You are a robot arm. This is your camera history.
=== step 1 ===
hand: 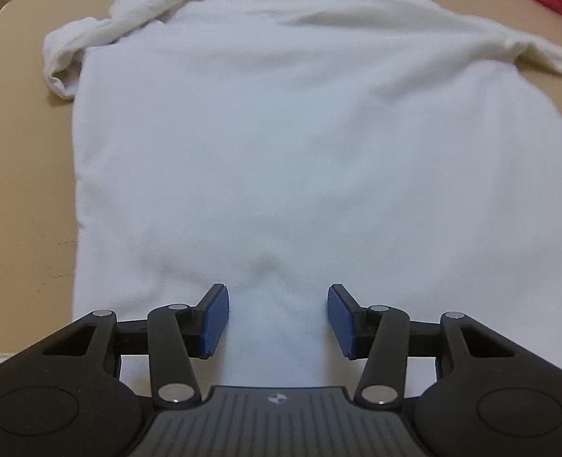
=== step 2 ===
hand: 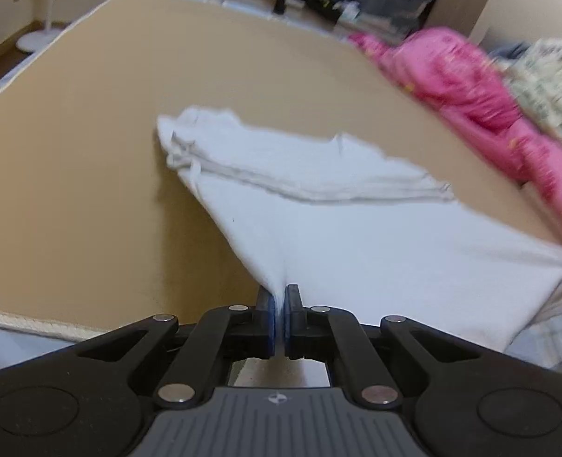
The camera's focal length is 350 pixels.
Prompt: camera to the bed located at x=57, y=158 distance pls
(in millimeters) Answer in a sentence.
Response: Relative to the camera, the bed located at x=57, y=158 sits at a depth of 388 mm.

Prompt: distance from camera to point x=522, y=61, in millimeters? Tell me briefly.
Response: The distance between the lens and point x=522, y=61 is 1217 mm.

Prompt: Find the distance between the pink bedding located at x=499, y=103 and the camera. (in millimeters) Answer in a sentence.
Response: The distance between the camera and the pink bedding located at x=499, y=103 comes out to 1086 mm.

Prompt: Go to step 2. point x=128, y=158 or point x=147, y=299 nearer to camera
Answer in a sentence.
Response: In the comparison between point x=128, y=158 and point x=147, y=299, the closer to the camera is point x=147, y=299.

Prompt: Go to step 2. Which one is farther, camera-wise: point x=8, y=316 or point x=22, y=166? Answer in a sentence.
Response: Of the two, point x=8, y=316 and point x=22, y=166, the farther is point x=22, y=166.

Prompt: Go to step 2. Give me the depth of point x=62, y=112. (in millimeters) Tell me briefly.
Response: Point x=62, y=112 sits 456 mm from the camera.

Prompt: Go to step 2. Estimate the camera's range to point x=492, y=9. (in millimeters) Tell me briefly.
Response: Point x=492, y=9 lies at roughly 1801 mm from the camera.

